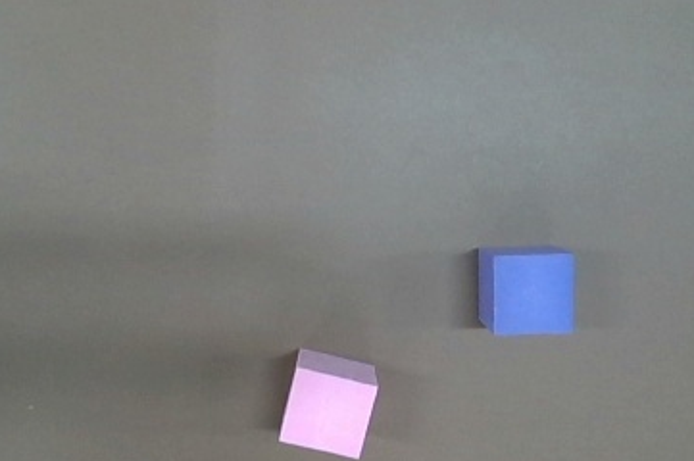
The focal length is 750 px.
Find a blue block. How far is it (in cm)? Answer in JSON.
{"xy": [523, 279], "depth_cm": 54.4}
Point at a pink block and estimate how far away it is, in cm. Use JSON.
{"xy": [331, 394], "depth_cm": 56.1}
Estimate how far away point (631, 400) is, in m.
0.622
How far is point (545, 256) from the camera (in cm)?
54.3
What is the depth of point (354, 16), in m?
0.575
